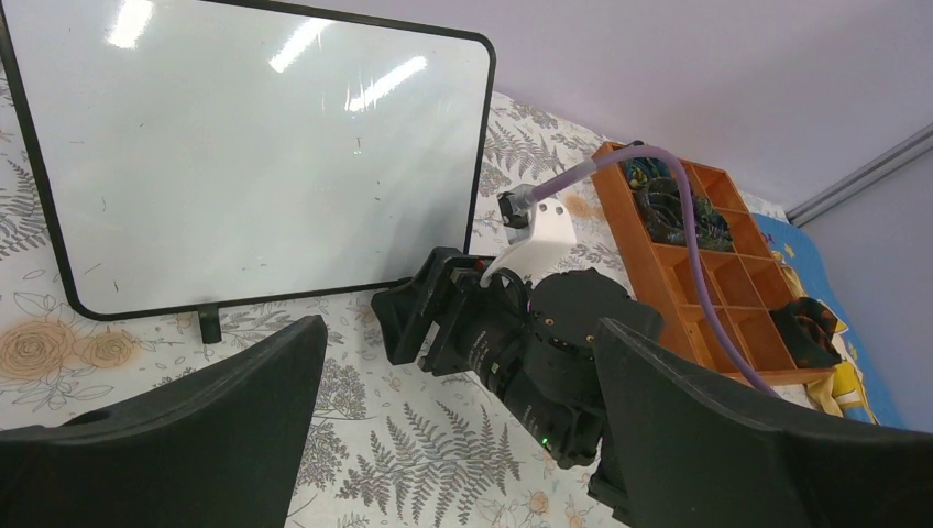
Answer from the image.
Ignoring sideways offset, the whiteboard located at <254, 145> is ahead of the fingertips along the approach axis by 18.5 cm.
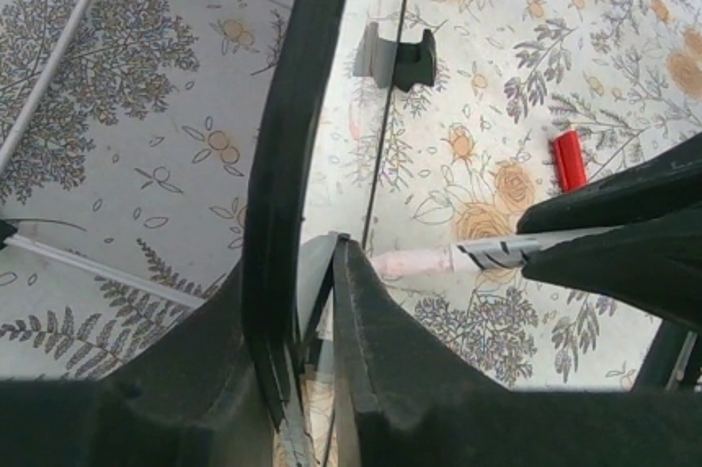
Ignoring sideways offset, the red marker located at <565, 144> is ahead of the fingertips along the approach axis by 18.4 cm.
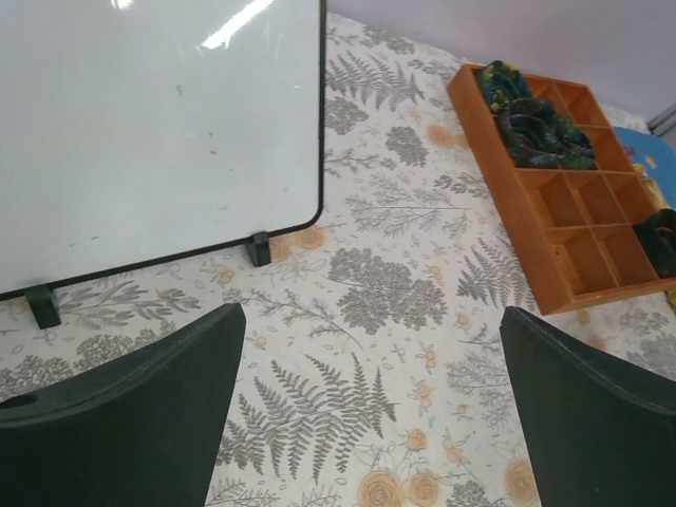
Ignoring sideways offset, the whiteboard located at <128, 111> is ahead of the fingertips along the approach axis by 17.3 cm.
